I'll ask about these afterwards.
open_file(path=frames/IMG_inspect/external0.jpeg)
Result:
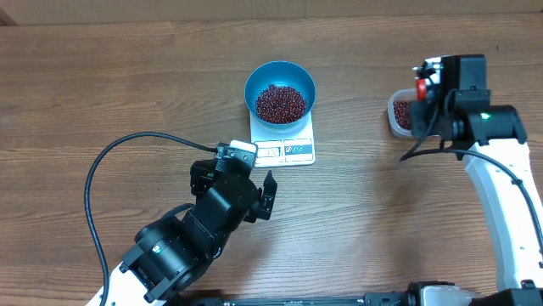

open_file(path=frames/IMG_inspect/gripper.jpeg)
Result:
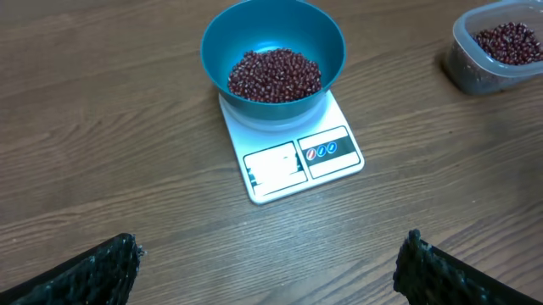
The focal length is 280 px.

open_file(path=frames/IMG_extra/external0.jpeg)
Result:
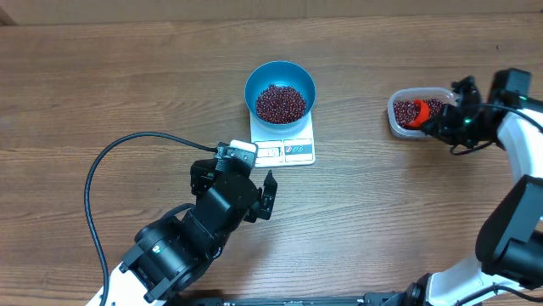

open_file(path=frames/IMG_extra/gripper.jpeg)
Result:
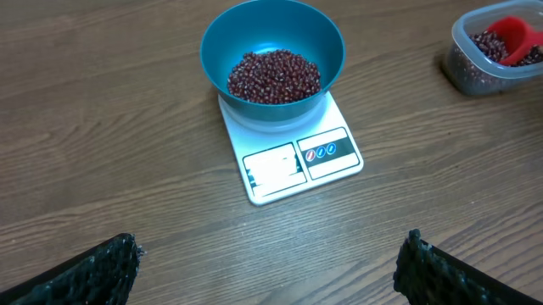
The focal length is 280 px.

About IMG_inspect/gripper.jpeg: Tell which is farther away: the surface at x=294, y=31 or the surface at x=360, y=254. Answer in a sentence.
For the surface at x=294, y=31 versus the surface at x=360, y=254, the deeper object is the surface at x=294, y=31.
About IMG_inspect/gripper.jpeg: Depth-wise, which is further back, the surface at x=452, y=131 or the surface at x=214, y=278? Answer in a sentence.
Between the surface at x=452, y=131 and the surface at x=214, y=278, the one lying at greater depth is the surface at x=452, y=131.
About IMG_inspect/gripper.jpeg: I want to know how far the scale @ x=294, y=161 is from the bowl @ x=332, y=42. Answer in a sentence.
The direct distance between the scale @ x=294, y=161 and the bowl @ x=332, y=42 works out to 15.6 cm.
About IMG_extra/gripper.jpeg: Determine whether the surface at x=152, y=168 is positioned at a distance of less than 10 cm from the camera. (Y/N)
N
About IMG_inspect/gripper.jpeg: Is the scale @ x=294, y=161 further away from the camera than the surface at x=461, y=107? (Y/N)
N
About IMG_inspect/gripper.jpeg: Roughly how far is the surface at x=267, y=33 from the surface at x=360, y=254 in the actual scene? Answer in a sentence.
The 3D distance between the surface at x=267, y=33 and the surface at x=360, y=254 comes to 31.3 cm.
